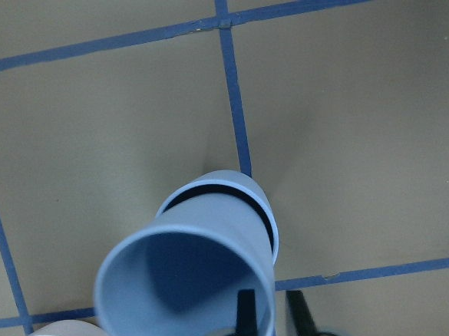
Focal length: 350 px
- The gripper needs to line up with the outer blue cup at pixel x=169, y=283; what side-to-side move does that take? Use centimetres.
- The TCP must translate sideways to align with the outer blue cup at pixel x=169, y=283, by 5.2 cm left.
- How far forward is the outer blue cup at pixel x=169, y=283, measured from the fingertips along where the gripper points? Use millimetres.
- The fingertips would draw level with the outer blue cup at pixel x=169, y=283 after a forward move of 29 mm.
